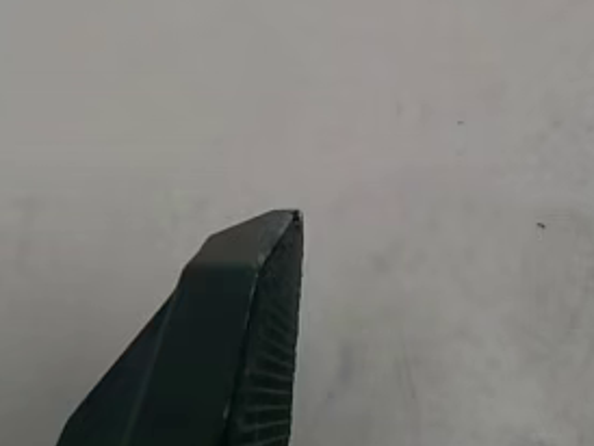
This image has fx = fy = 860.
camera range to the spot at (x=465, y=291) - 16.5 cm
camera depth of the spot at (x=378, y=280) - 16.4 cm
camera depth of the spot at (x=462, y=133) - 18.8 cm
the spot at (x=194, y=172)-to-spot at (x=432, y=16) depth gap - 3.4 cm
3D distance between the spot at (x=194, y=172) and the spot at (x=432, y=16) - 7.6 cm
